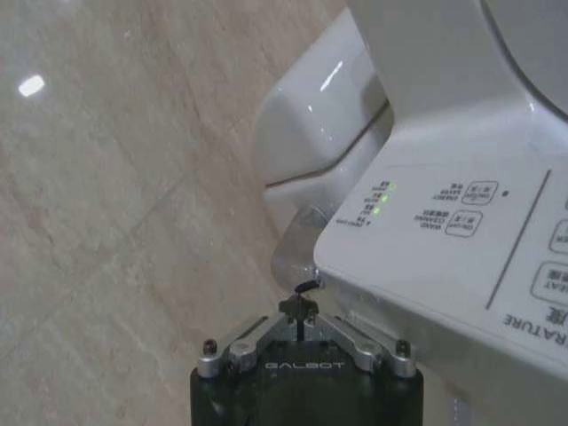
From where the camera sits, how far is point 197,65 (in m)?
0.343

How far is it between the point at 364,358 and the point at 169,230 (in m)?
0.268

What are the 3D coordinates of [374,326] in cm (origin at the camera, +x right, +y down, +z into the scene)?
(4.4, 4.0, 13.9)

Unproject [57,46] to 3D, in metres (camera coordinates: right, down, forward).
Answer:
(-0.236, -0.131, 0.291)

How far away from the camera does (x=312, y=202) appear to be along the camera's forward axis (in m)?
0.245

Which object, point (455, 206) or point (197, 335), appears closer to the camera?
point (455, 206)

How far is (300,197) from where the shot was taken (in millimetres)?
260

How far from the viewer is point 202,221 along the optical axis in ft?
1.116

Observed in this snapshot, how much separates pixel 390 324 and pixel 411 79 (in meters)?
0.105

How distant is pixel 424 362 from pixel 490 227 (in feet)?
0.161

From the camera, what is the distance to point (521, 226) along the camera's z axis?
0.321ft

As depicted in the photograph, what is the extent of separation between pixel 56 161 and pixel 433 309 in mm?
349

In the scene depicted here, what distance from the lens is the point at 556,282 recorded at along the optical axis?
0.266ft

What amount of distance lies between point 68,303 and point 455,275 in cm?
34.1

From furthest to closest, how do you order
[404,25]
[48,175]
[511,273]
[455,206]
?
[48,175]
[404,25]
[455,206]
[511,273]

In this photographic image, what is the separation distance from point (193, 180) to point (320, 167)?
0.180 metres

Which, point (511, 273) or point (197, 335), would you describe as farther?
point (197, 335)

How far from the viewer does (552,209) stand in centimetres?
9.5

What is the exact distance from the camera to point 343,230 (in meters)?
0.159

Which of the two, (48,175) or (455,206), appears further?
(48,175)

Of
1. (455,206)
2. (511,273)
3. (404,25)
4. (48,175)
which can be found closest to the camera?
(511,273)

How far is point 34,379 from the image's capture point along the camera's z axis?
0.273m

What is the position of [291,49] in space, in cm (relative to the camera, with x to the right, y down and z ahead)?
(0.7, -17.3, 39.2)
